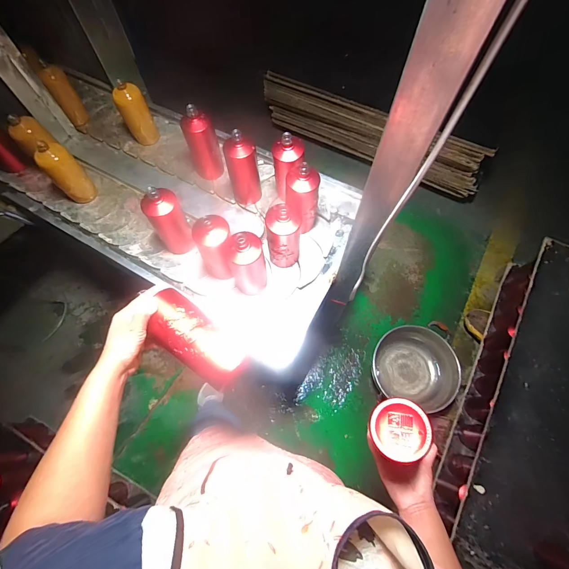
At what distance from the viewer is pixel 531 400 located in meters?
1.01

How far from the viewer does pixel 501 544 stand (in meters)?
0.84

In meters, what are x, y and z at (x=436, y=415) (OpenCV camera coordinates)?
(0.621, 0.538, 1.258)

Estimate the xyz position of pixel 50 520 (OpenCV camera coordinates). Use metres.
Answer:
(-0.240, 0.241, 0.315)

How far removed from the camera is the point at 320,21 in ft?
4.80

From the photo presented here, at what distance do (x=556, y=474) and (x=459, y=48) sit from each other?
1.23 meters

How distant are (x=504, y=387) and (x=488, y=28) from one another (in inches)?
43.73

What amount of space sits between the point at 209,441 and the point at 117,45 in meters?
1.25

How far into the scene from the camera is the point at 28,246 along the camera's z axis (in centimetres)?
149.7

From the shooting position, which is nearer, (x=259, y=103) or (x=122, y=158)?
(x=122, y=158)

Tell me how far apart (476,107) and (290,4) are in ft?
3.39

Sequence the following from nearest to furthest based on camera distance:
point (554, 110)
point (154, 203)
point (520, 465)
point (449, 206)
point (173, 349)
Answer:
point (173, 349) → point (154, 203) → point (520, 465) → point (554, 110) → point (449, 206)

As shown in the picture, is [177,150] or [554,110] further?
[554,110]

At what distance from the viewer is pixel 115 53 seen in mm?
1022

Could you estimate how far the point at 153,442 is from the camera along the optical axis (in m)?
1.26

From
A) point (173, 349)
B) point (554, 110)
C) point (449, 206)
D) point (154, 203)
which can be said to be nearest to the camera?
point (173, 349)

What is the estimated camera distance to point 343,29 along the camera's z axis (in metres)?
1.42

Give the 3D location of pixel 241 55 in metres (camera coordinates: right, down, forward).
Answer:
(-0.233, -1.247, 1.671)

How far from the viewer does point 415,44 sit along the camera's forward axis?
27.9 centimetres

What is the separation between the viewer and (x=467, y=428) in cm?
116.7

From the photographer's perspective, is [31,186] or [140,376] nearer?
[31,186]

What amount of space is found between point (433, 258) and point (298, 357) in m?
0.93

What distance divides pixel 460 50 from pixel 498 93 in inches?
59.82
